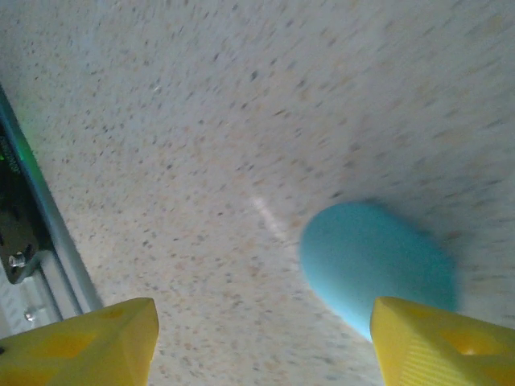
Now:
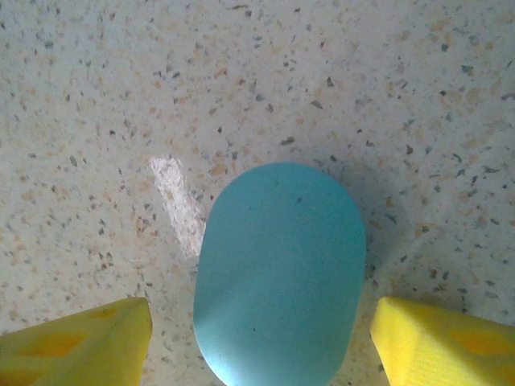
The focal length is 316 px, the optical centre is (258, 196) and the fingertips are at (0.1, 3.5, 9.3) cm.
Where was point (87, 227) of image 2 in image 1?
[219, 279]
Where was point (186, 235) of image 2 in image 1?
[284, 272]
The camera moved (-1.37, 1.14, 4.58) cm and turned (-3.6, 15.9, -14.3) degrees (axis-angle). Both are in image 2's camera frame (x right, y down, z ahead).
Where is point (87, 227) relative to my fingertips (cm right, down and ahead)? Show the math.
Same point in image 1: (219, 279)
Lens distortion: small, but the point shifts too little to triangulate reliably
Depth ~ 11.7 cm
Right of the camera = (x - centre x) * depth / focal length = (87 - 258) * 11.7 / 316 = -6.3 cm
Down from the camera = (y - centre y) * depth / focal length = (227 - 196) * 11.7 / 316 = 1.1 cm
Offset = (right, down, depth) - fingertips = (-6.3, 1.1, 11.7) - (0.1, 3.5, 9.3) = (-6.4, -2.4, 2.4) cm
If I closed now, would that point be between the fingertips? no
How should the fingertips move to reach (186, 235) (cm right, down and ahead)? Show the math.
Same point in image 1: (284, 272)
Lens distortion: small, but the point shifts too little to triangulate reliably
Depth ~ 10.7 cm
Right of the camera = (x - centre x) * depth / focal length = (186 - 258) * 10.7 / 316 = -2.4 cm
Down from the camera = (y - centre y) * depth / focal length = (235 - 196) * 10.7 / 316 = 1.3 cm
Offset = (right, down, depth) - fingertips = (-2.4, 1.3, 10.7) - (0.1, 3.5, 9.3) = (-2.5, -2.2, 1.4) cm
If I closed now, would that point be between the fingertips? no
